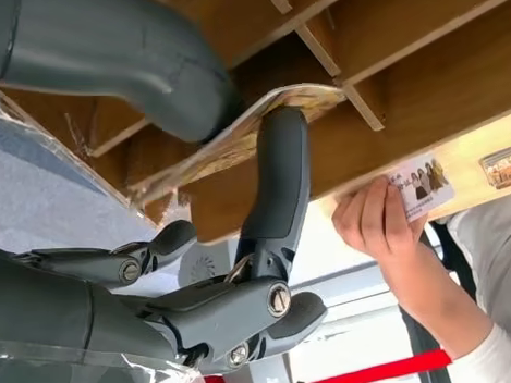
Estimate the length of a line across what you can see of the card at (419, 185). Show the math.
True span ~ 4.8 cm
Edges: (402, 194), (444, 173)
Span in pixels = sqrt((444 - 402)**2 + (194 - 173)**2) = 47 px
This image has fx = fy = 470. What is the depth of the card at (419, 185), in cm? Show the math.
Distance = focal length * true span / span in pixels = 470 * 4.8 / 47 = 48.0 cm
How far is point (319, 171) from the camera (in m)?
0.183
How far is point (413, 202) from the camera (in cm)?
47.5
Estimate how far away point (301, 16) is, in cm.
14.5
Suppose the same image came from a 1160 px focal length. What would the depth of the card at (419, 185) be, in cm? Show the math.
Distance = focal length * true span / span in pixels = 1160 * 4.8 / 47 = 118.5 cm
